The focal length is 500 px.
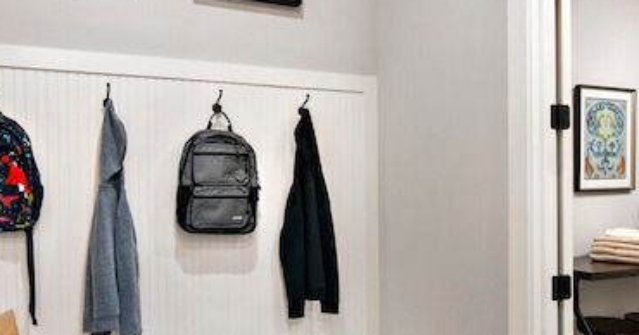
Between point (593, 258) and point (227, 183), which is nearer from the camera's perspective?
point (227, 183)

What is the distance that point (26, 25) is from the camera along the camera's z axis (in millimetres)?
1998

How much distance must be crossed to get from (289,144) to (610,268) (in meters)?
1.92

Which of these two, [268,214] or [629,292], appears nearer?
[268,214]

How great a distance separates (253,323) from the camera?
236 cm

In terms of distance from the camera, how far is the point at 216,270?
2299 mm

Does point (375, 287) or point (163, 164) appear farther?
point (375, 287)

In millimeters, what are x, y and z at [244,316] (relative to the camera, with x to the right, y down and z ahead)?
(-366, 723, 2341)

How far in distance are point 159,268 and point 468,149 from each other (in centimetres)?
144

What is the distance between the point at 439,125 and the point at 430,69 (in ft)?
0.86

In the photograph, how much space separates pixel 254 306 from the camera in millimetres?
2373

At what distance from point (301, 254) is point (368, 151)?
0.70 metres

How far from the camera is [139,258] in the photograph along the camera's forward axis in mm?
2129

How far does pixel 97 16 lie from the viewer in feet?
6.97

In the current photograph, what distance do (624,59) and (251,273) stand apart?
2.92 m

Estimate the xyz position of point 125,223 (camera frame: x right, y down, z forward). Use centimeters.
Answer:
(-83, 24, 203)

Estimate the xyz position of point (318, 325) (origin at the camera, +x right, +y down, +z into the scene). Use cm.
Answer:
(-1, 81, 251)

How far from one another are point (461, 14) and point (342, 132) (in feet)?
2.65

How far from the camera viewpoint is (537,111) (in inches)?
74.1

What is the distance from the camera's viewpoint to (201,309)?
225 cm

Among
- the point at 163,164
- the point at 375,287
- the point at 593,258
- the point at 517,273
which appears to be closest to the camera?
the point at 517,273

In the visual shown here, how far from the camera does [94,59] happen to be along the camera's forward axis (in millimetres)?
2090

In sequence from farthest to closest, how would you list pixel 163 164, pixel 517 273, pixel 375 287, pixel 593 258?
1. pixel 593 258
2. pixel 375 287
3. pixel 163 164
4. pixel 517 273
